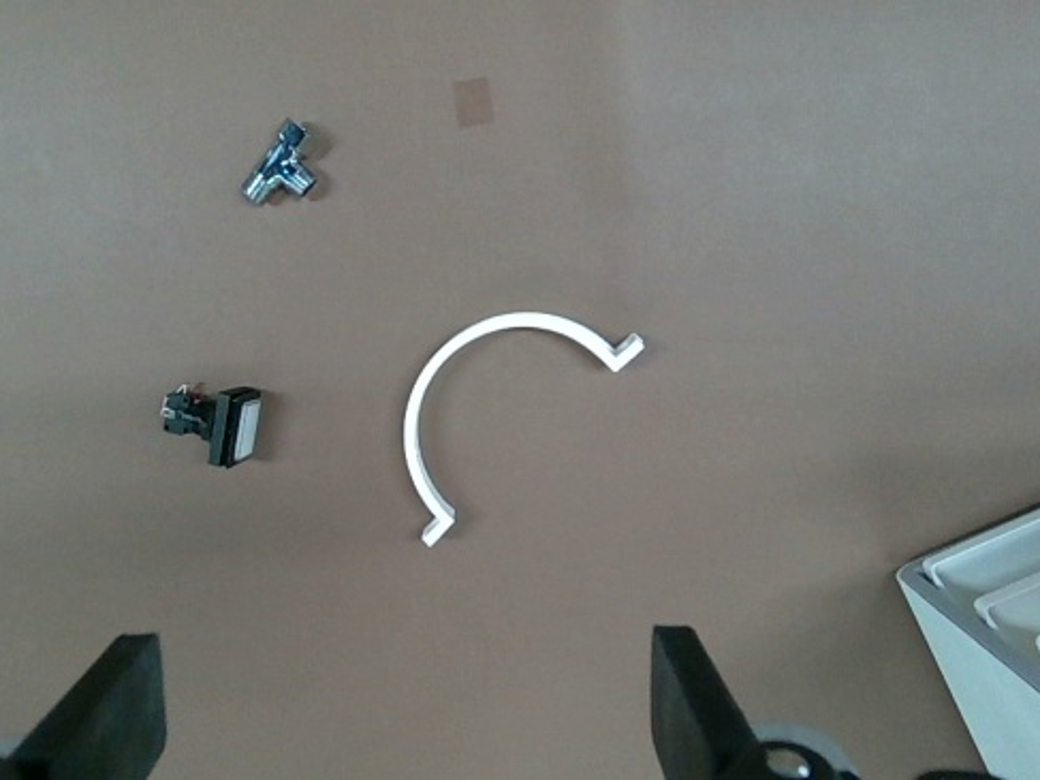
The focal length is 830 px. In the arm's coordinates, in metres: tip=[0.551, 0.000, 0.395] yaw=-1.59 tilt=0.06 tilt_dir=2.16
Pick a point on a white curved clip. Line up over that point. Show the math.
White curved clip: at (526, 319)
Where the gripper would land: (478, 353)
Error right in the image ≈ 0.033 m
Error up in the image ≈ 0.023 m
Image right, in the arm's axes = (cos(yaw), sin(yaw)) = (cos(-1.59), sin(-1.59)) = (-0.019, -1.000)
Image up, in the arm's axes = (-sin(yaw), cos(yaw)) = (1.000, -0.019)
Move = error right × image right + error up × image up = 0.033 × (-0.019, -1.000) + 0.023 × (1.000, -0.019) = (0.022, -0.033) m
Target = tip + move = (0.551, 0.000) + (0.022, -0.033) = (0.573, -0.033) m
Distance to move = √(0.022² + (-0.033)²) = 0.040 m
Already lined up (within 0.02 m)? 0.040 ≥ 0.02, so no
